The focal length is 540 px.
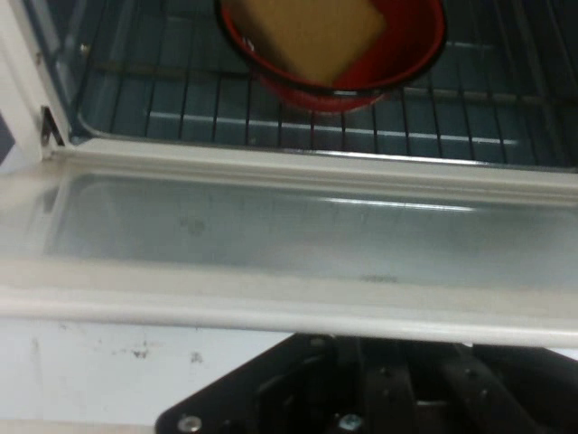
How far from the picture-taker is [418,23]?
0.355m

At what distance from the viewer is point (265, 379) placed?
115 mm

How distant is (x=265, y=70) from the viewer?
319 mm

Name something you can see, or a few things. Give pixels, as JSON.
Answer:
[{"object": "door", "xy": [272, 235]}, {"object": "bread", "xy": [312, 31]}, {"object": "red bowl", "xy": [397, 63]}]

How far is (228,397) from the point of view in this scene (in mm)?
108

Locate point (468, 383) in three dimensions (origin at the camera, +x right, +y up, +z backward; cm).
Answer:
(3.5, -3.3, -10.9)

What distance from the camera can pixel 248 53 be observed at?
1.039 feet

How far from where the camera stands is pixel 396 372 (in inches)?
4.50

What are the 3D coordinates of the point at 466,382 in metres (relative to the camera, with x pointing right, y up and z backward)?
(0.035, -0.033, -0.110)

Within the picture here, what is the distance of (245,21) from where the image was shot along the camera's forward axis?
336 millimetres

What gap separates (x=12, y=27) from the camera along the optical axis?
0.860 feet
